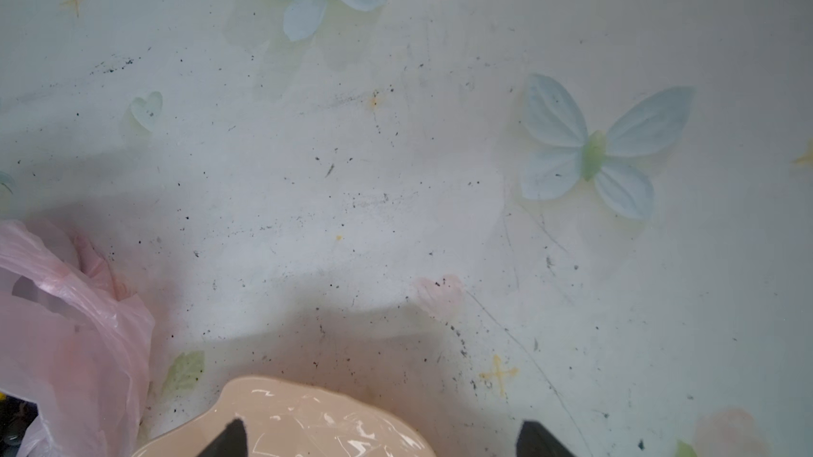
Measured left/right from the fingertips, the plastic bag near (34, 327) sits 8.6 inches to the left.
The plastic bag near (34, 327) sits 8.0 inches from the camera.
